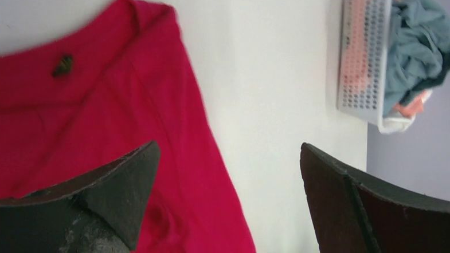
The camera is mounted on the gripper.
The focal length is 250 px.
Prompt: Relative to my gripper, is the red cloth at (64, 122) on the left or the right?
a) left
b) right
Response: a

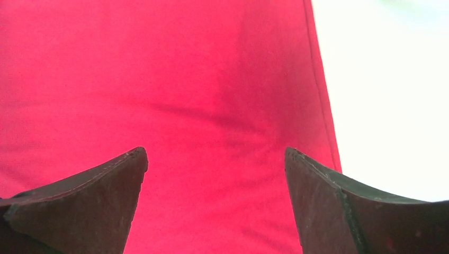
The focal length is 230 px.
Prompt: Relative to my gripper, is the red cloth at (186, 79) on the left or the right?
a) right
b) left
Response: b

